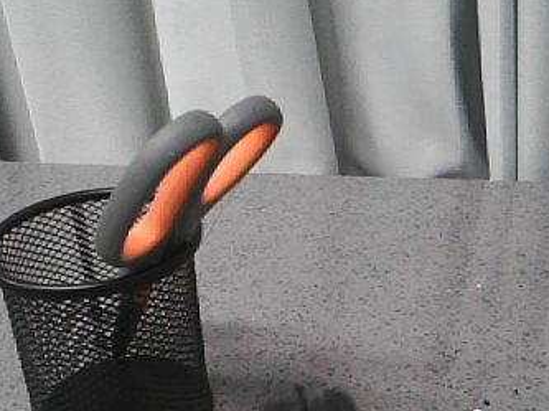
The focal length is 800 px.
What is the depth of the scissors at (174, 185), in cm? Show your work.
Actual size ≈ 7.3 cm
Edge pixels: (111, 263), (247, 97)
Apparent size = √((247 - 111)² + (263 - 97)²) = 215 px
Depth = focal length · actual size / apparent size = 800 · 7.3 / 215 = 27.2 cm
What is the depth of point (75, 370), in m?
0.317
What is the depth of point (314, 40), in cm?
58.7
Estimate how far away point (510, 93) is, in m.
0.563
